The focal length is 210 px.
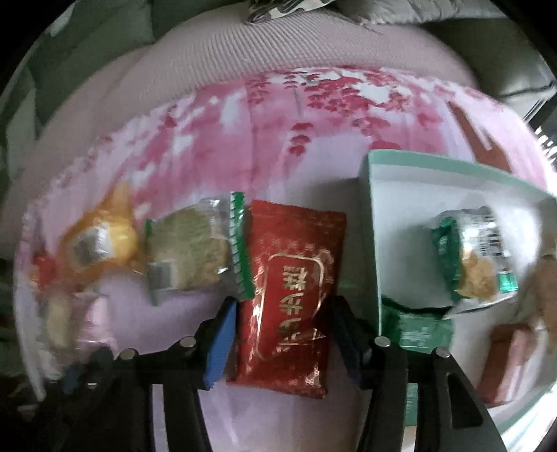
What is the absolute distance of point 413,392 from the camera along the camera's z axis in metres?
0.073

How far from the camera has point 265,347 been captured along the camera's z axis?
4.13 inches

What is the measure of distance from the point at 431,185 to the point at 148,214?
0.697ft

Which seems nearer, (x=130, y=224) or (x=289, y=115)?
(x=130, y=224)

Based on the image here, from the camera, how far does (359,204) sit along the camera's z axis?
12.9 centimetres

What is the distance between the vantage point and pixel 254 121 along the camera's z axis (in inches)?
5.91

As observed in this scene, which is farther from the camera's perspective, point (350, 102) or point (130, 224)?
point (350, 102)

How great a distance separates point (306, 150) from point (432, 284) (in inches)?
4.87

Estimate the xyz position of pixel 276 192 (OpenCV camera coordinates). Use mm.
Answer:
(-4, -34, 135)

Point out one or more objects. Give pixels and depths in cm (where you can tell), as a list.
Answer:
- green-edged biscuit packet (195, 253): 11.3 cm
- mint box (376, 222)
- green packet (477, 257)
- dark red packet (288, 296): 11.1 cm

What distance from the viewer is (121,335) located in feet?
0.414

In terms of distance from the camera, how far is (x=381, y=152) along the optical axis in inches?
4.03

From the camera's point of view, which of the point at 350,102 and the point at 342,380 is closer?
the point at 342,380

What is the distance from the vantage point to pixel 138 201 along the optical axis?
0.148 m

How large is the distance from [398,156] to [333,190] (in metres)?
0.047

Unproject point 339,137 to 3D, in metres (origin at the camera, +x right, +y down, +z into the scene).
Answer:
(0.042, -0.079, 0.139)

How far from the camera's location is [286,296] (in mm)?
111

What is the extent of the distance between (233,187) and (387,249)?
0.107 m
